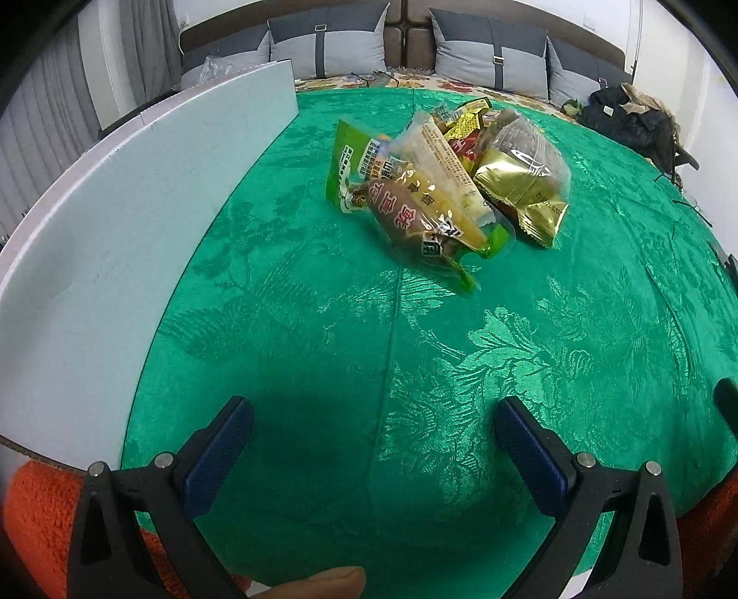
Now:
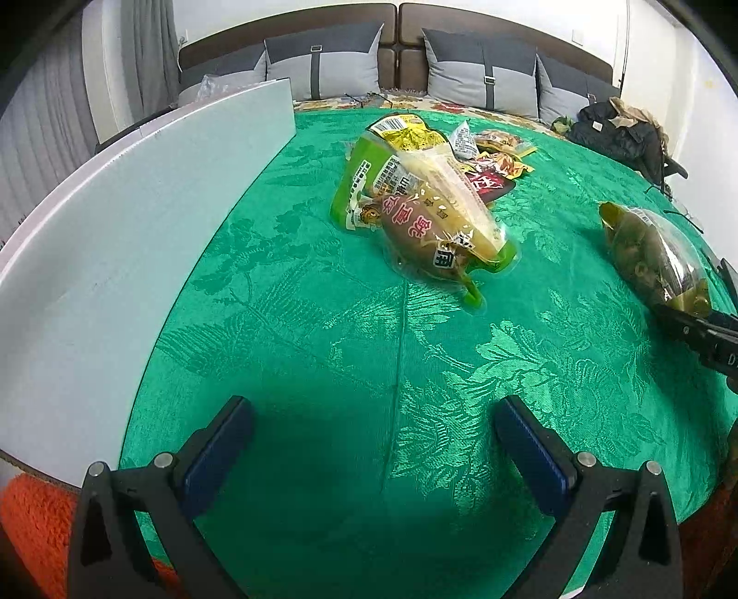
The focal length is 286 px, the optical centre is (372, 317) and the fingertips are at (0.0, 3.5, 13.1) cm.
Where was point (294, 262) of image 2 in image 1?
[292, 245]
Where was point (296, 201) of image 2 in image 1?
[296, 183]
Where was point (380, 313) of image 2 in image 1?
[374, 298]
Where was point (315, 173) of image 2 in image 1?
[315, 154]
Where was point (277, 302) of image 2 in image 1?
[274, 286]
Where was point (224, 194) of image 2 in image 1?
[224, 178]
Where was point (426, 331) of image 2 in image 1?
[419, 316]
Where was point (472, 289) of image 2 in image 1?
[463, 276]
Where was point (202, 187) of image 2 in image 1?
[202, 173]
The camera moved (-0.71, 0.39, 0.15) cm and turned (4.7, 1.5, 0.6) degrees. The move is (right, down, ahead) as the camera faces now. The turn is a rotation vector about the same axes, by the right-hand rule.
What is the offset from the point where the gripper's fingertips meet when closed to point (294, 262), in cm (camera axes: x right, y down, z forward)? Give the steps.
Same point in image 1: (292, 245)
Lens distortion: small
Without the rotation = (292, 245) rotated by (-4.7, -1.5, -0.6) degrees = (285, 270)
Parallax in x = 285 - 294 = -9 px, too small to triangulate
Depth: about 17.3 cm
Right of the camera: about -4.9 cm
Down from the camera: about -3.4 cm
Offset = (right, down, depth) - fingertips = (-4.9, -3.4, 17.3) - (0.0, 3.5, 13.1) = (-4.9, -6.9, 4.2) cm
Between the fingers? no
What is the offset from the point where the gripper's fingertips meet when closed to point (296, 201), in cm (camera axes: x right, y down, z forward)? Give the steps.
Same point in image 1: (296, 183)
Lens distortion: too large to triangulate
Depth: about 22.3 cm
Right of the camera: about -6.4 cm
Down from the camera: about -9.8 cm
Offset = (right, down, depth) - fingertips = (-6.4, -9.8, 22.3) - (0.0, 3.5, 13.1) = (-6.4, -13.3, 9.2) cm
Between the fingers? no
